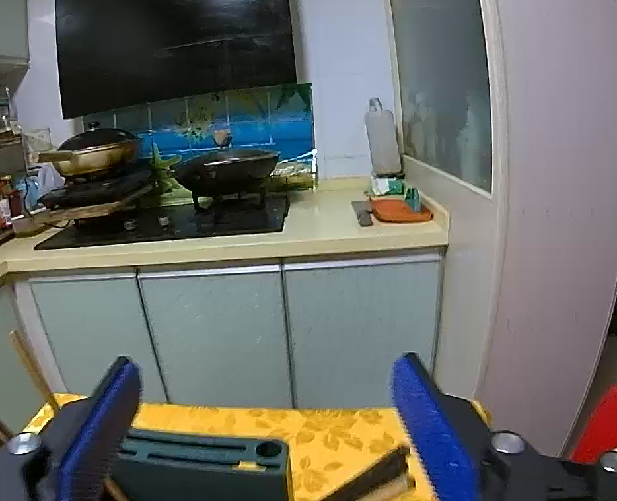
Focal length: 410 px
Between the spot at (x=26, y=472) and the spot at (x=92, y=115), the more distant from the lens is the spot at (x=92, y=115).
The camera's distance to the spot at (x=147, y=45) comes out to 1138 millimetres.
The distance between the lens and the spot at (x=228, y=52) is 1161 millimetres.
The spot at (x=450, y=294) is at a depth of 899 millimetres.
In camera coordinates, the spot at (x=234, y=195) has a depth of 1241 millimetres.
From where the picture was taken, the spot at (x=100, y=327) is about 988 millimetres away.
